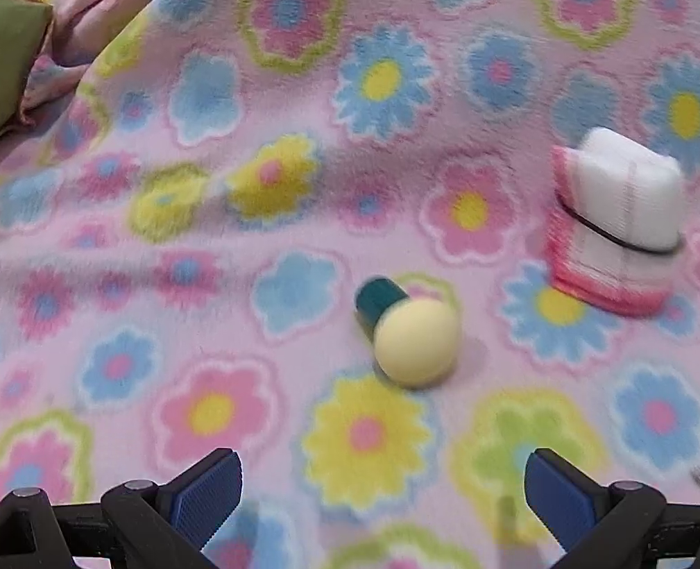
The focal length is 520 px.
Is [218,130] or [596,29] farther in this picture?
[218,130]

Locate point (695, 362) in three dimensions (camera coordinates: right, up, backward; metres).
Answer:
(0.163, -0.034, -0.203)

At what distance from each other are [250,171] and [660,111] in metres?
0.247

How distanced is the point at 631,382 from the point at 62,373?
0.275 meters

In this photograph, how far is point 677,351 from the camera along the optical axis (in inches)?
8.28

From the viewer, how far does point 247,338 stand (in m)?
0.248

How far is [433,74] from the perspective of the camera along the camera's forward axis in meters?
0.277

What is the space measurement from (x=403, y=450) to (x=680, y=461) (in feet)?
0.379

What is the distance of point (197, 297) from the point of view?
0.267 meters

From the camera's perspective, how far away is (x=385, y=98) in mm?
283

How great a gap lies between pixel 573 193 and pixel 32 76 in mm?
377

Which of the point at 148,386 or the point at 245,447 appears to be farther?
the point at 148,386

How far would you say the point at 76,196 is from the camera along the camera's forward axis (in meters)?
0.293

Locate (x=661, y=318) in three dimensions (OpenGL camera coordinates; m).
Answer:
(0.157, -0.014, -0.228)

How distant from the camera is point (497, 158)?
0.283 m

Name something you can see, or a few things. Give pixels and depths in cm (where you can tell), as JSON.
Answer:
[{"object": "teal cap", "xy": [379, 304], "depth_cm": 22.5}, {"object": "black band", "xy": [613, 239]}]

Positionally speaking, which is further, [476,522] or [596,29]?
[596,29]

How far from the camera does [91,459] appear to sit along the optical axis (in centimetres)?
19.6
